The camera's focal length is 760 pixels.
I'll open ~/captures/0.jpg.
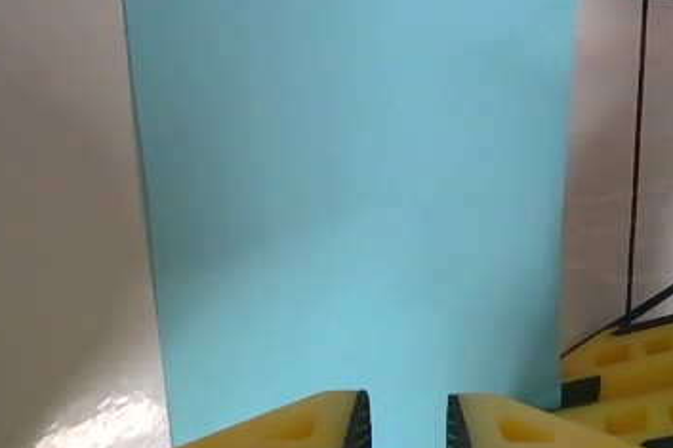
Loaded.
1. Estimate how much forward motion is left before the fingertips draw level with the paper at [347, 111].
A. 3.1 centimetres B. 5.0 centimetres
B. 5.0 centimetres
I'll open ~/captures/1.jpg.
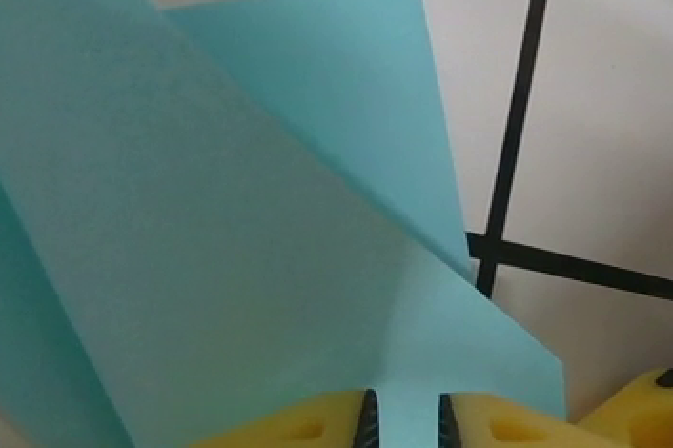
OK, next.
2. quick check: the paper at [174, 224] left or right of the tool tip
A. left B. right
A. left
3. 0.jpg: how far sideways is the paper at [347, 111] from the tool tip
Left 1.0 centimetres.
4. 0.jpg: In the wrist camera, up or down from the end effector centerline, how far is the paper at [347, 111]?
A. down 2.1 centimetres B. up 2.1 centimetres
B. up 2.1 centimetres
